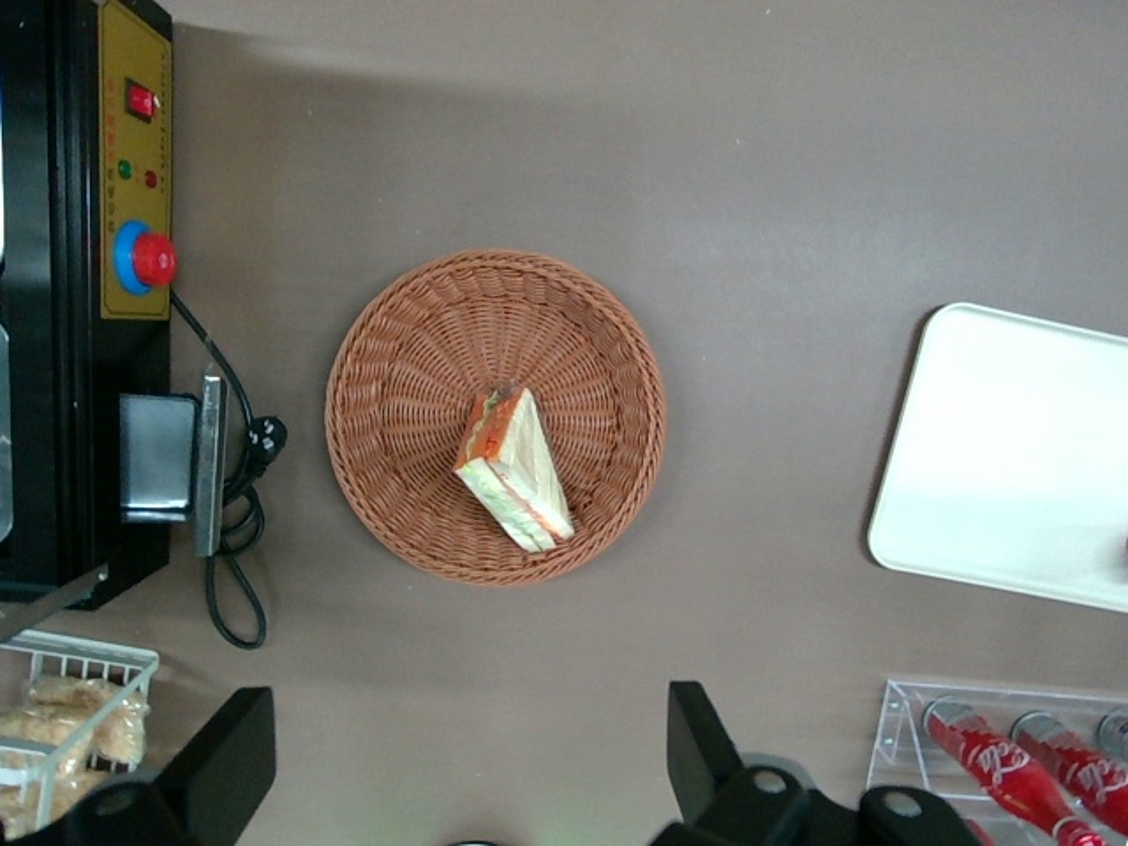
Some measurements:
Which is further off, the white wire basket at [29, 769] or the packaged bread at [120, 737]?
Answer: The packaged bread.
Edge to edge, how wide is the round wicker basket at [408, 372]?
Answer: 29.1 centimeters.
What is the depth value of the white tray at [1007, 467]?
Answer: 66.6 centimeters.
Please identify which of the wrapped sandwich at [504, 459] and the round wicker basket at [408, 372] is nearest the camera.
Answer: The wrapped sandwich.
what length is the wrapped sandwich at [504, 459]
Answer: 14.5 centimeters.
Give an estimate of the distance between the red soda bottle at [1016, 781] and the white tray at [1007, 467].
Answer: 28.3 centimeters.
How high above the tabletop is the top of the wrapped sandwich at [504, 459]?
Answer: 12.7 centimeters.
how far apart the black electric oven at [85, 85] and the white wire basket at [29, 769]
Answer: 47.5 centimeters.
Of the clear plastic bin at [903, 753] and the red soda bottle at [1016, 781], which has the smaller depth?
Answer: The red soda bottle.
